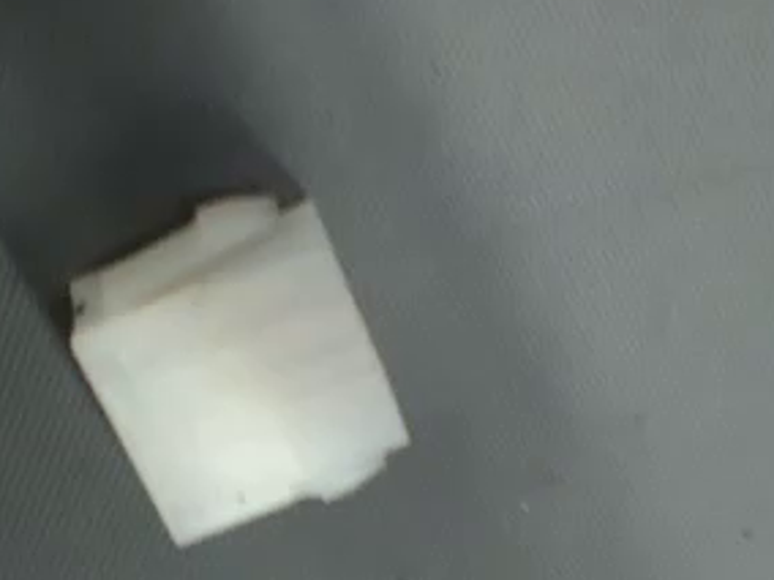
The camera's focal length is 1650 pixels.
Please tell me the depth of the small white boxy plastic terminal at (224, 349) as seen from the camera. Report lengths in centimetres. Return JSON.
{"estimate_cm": 15.3}
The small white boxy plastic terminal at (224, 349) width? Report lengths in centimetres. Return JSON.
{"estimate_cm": 2.5}
